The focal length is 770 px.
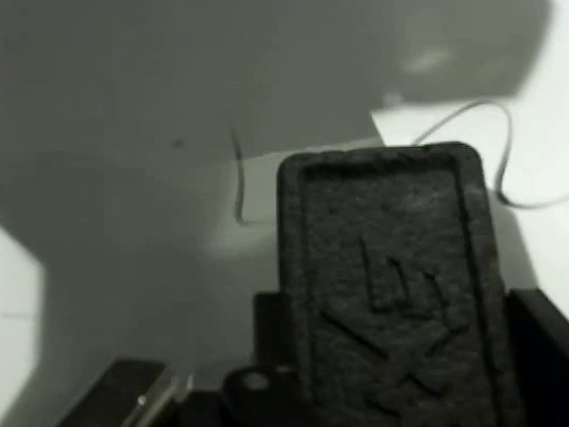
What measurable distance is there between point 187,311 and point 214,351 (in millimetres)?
19

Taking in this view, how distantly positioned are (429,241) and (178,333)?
117 millimetres

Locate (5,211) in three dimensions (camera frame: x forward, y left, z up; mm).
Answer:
(296, 108, 1)

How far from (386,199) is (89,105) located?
0.20 metres

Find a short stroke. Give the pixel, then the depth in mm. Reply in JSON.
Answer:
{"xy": [239, 180], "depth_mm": 301}

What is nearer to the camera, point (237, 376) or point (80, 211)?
point (237, 376)

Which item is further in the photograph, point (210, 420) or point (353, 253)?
point (353, 253)

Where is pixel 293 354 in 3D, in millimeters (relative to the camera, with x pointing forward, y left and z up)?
(135, -2, -25)

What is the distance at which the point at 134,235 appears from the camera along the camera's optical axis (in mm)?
286

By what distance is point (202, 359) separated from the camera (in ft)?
0.82

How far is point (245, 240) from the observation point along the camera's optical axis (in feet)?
0.92

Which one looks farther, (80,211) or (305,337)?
(80,211)

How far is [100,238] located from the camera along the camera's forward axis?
0.29 meters

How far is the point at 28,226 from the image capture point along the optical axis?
292 millimetres

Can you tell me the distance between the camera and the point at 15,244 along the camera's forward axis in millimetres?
285

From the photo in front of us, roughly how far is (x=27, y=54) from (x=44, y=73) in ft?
0.06

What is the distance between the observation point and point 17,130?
1.072 ft

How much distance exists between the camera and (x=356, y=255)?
0.17 m
